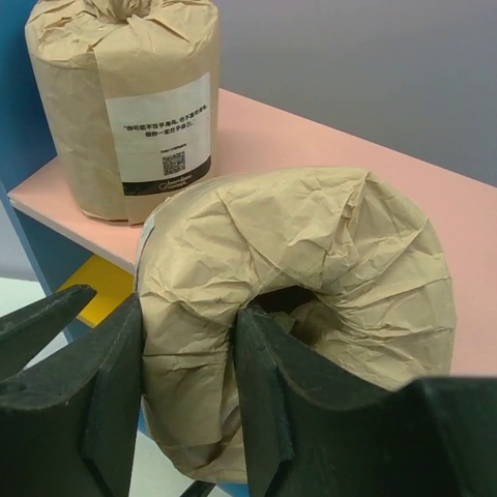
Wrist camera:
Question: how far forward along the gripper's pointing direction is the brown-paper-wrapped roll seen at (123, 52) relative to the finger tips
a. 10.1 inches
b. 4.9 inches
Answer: b. 4.9 inches

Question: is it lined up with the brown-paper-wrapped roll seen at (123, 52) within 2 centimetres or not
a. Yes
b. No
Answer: b. No

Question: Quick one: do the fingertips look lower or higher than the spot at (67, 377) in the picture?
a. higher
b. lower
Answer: a. higher

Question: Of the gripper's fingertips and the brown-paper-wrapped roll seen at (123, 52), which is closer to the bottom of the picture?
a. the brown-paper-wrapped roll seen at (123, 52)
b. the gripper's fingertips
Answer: b. the gripper's fingertips

